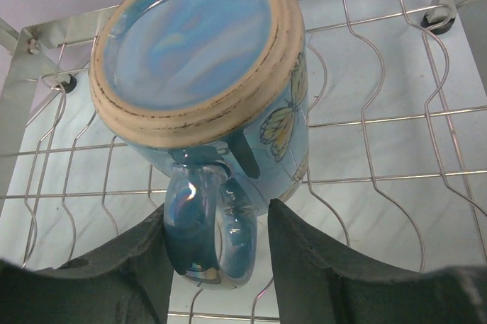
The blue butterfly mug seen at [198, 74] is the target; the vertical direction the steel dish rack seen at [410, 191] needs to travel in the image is up.
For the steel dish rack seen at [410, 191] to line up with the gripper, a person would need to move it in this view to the left.
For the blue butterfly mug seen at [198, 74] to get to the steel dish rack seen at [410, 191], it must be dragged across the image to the right.
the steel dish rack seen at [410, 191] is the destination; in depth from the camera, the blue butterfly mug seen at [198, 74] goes farther
